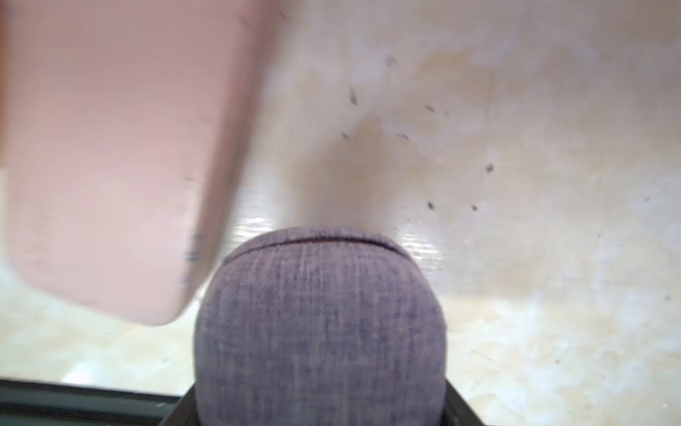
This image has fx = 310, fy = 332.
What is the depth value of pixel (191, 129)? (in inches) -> Around 3.7 inches.
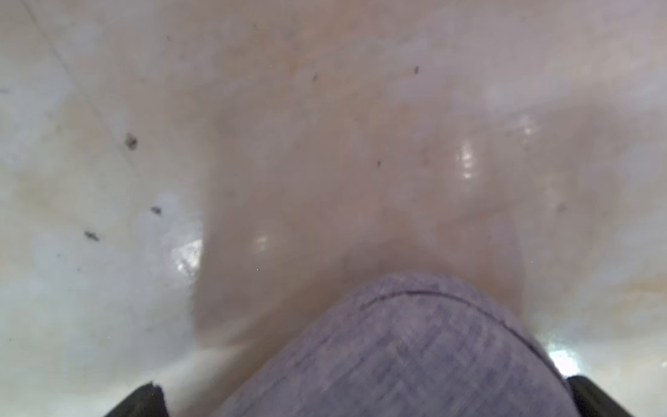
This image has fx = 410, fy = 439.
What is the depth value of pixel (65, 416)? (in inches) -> Around 5.0 inches.
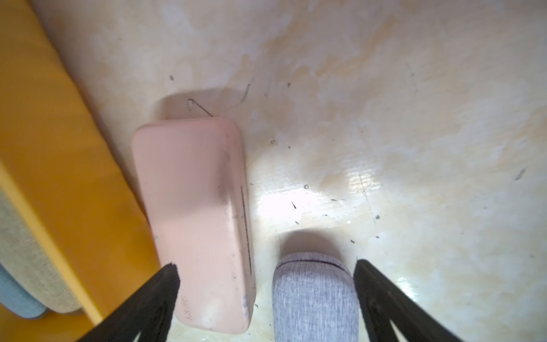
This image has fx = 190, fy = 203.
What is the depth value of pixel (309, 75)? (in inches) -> Around 4.8 inches.
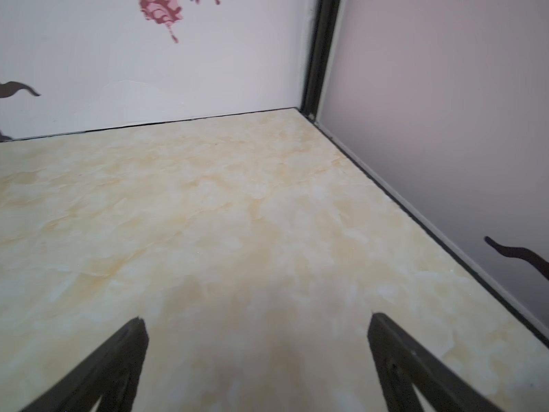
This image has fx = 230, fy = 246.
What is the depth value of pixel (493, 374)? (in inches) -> Around 7.3 inches.
